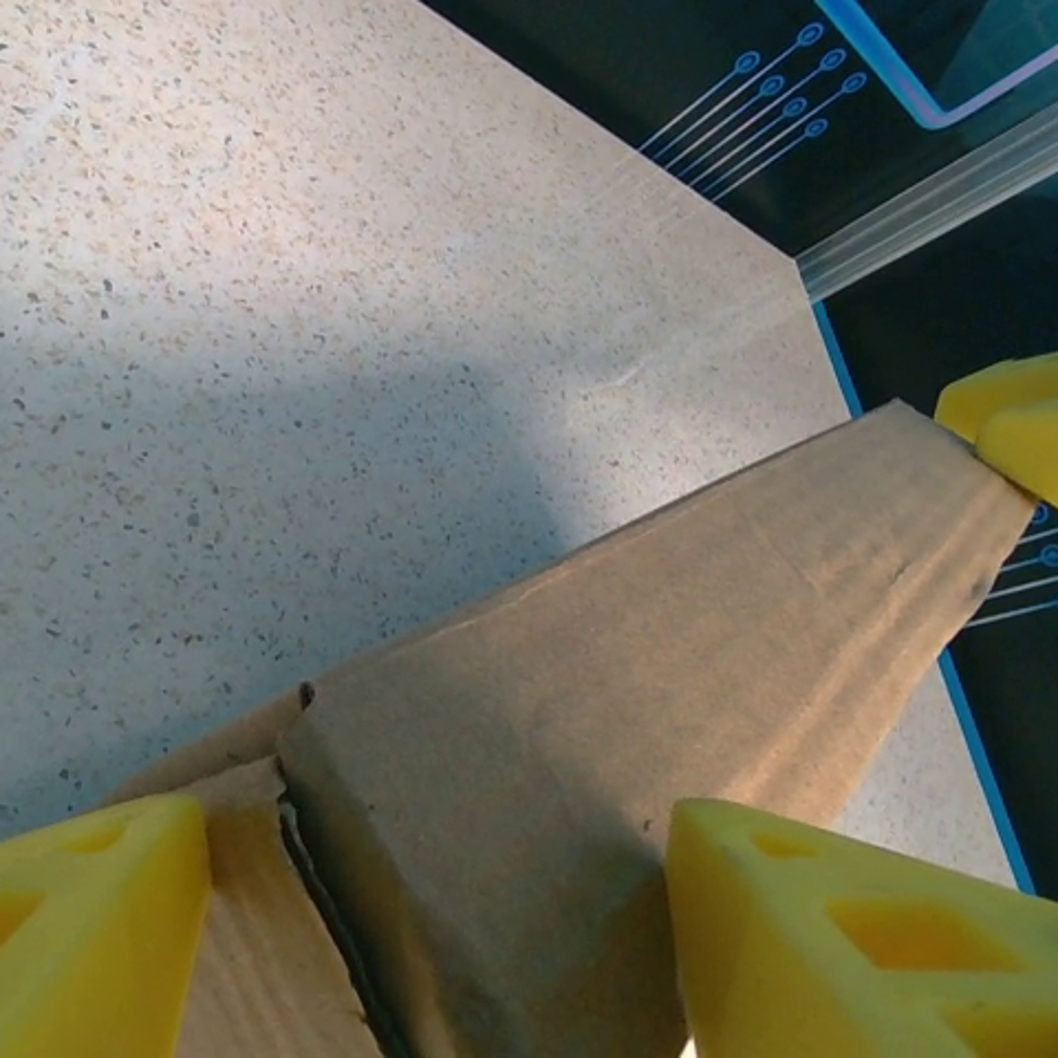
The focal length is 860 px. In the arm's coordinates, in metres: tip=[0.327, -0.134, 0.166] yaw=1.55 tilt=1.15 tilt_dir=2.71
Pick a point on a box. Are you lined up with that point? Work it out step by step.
Box: pixel (452, 891)
Where the gripper would land if lowered vertically: (432, 843)
Gap right in the image ≈ -0.003 m
Gap up in the image ≈ -0.005 m
Image right, in the arm's axes = (cos(yaw), sin(yaw)) = (cos(1.55), sin(1.55)) = (0.021, 1.000)
Image up, in the arm's axes = (-sin(yaw), cos(yaw)) = (-1.000, 0.021)
Move = gap right · image right + gap up · image up = -0.003 · (0.021, 1.000) + (-0.005) · (-1.000, 0.021) = (0.005, -0.003) m
Goal = tip + move = (0.327, -0.134) + (0.005, -0.003) = (0.332, -0.137) m
Distance to move = √(0.005² + (-0.003)²) = 0.006 m
Lined up (within 0.02 m)? 0.006 < 0.02, so yes
